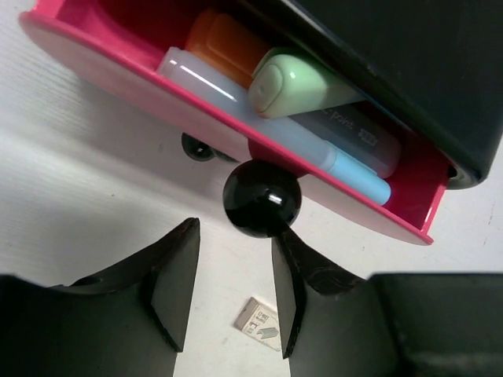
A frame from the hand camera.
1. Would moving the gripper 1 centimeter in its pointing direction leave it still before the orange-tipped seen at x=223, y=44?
Yes
